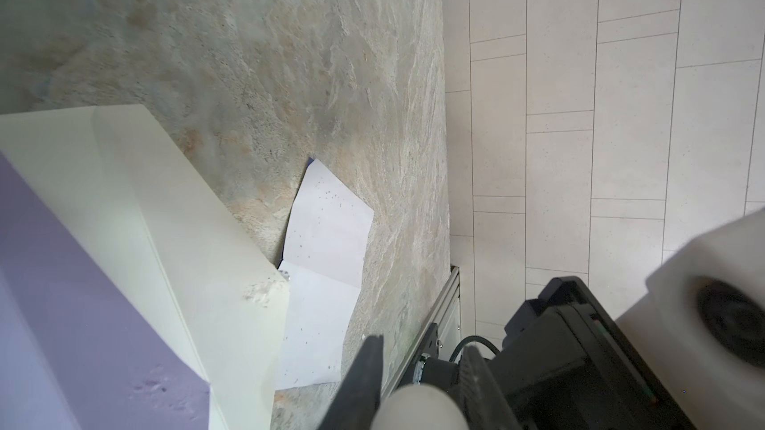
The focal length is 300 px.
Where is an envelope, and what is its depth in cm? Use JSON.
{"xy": [99, 160], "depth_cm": 13.4}
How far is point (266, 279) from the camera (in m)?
0.177
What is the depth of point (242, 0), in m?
0.202
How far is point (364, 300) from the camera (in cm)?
35.0
